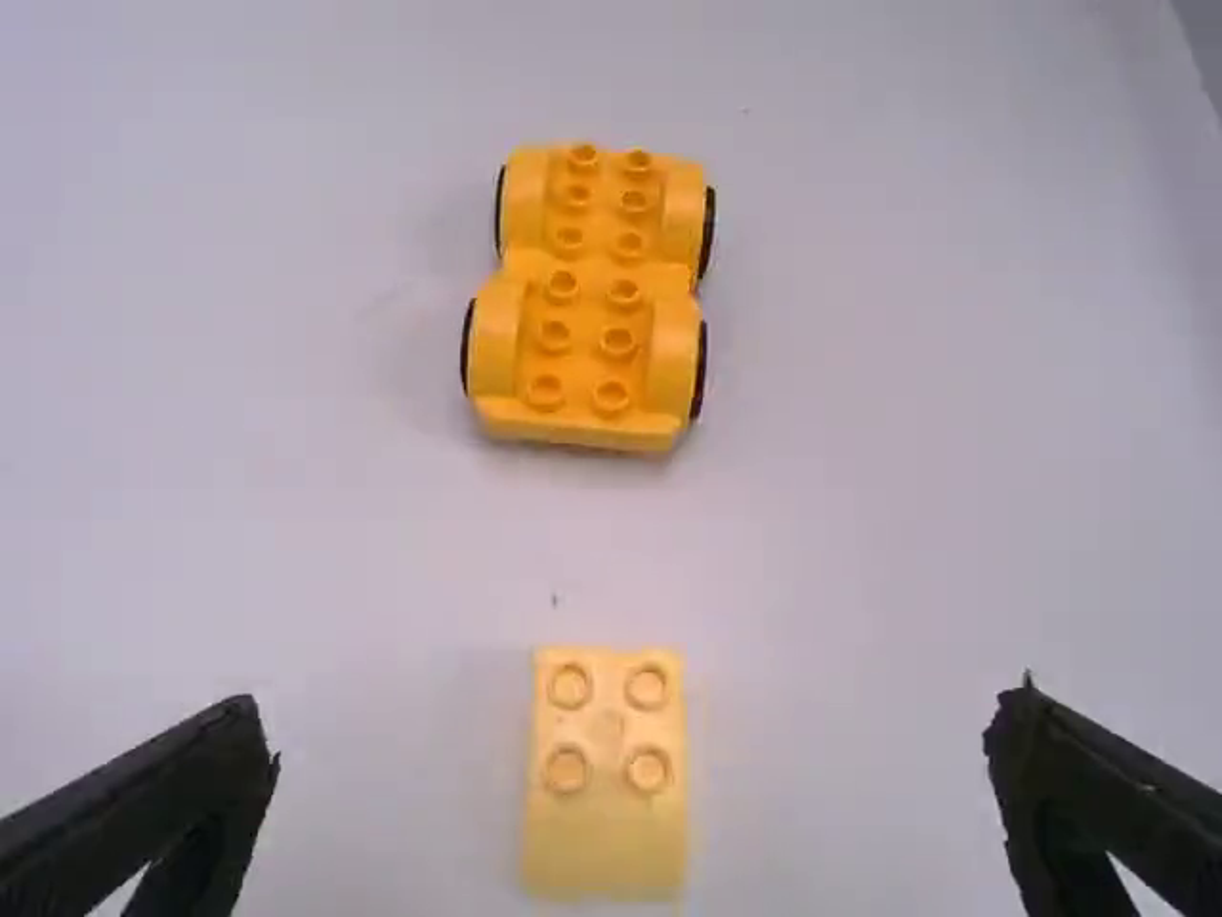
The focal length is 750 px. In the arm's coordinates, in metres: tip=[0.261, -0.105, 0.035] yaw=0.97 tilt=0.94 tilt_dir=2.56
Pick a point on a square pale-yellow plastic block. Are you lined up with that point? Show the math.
Square pale-yellow plastic block: pixel (604, 835)
Where the gripper would land, going straight down: (636, 776)
Error right in the picture ≈ -0.005 m
Error up in the picture ≈ -0.010 m
Picture right, in the arm's axes = (cos(yaw), sin(yaw)) = (cos(0.97), sin(0.97)) = (0.565, 0.825)
Picture up, in the arm's axes = (-sin(yaw), cos(yaw)) = (-0.825, 0.565)
Move = error right × picture right + error up × picture up = -0.005 × (0.565, 0.825) + (-0.010) × (-0.825, 0.565) = (0.005, -0.010) m
Goal = tip + move = (0.261, -0.105) + (0.005, -0.010) = (0.266, -0.115) m
Distance to move = √(0.005² + (-0.010)²) = 0.011 m
Lined up (within 0.02 m)? 0.011 < 0.02, so yes
